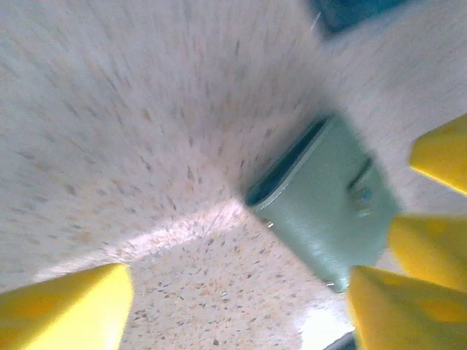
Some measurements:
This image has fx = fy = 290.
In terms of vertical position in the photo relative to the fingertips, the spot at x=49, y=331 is further down.
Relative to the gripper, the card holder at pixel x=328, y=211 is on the right.
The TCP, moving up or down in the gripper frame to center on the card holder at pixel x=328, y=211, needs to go 2.6 centimeters down.
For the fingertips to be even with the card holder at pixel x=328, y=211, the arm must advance 7.8 centimeters.
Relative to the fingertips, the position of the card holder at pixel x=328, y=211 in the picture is higher.
